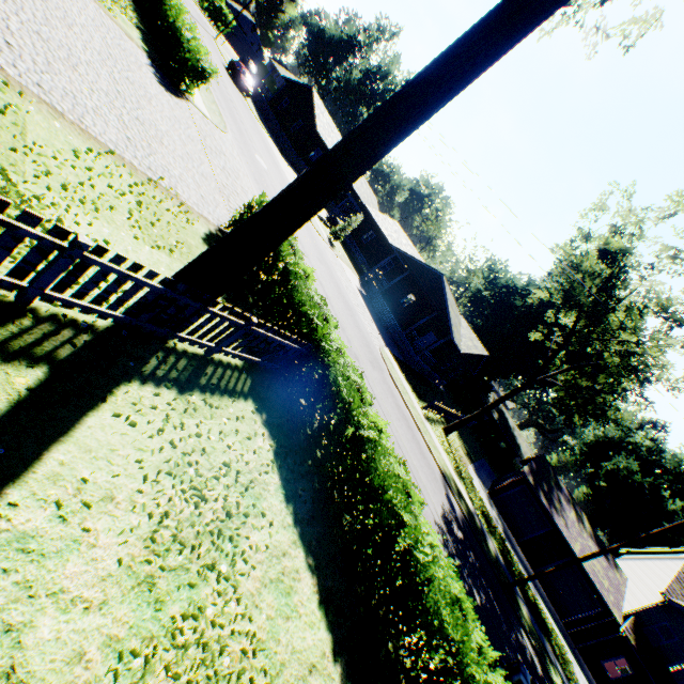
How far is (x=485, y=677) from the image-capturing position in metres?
5.54

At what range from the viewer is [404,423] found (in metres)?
17.7

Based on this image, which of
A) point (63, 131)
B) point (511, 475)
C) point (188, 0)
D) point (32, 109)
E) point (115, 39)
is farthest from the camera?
point (188, 0)

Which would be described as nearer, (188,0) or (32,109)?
(32,109)

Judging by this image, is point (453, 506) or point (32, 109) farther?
point (453, 506)

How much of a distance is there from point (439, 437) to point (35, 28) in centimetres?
2552

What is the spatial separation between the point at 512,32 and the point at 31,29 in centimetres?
1068

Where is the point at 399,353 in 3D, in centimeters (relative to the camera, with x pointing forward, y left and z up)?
(2992, -500, -98)

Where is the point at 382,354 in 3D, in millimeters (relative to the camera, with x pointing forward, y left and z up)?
(22359, -2620, -804)

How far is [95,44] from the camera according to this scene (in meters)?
10.7

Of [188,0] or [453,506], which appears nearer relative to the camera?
[453,506]

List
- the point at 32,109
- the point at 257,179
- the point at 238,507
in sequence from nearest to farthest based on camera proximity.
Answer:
the point at 238,507 → the point at 32,109 → the point at 257,179

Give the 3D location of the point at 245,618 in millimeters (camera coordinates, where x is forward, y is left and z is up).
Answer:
(4531, 1281, -3660)

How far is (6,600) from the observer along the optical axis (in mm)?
2848

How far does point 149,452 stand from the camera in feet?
15.3

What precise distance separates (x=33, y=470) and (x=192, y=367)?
119 inches

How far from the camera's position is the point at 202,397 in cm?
613

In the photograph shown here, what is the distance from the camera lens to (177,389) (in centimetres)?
573

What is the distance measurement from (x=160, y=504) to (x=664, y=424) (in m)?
77.7

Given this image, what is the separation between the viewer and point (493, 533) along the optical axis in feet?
69.2

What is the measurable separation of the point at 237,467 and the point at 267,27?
330 feet

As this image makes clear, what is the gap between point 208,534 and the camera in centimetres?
475

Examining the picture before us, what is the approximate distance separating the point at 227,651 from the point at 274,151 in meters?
36.2
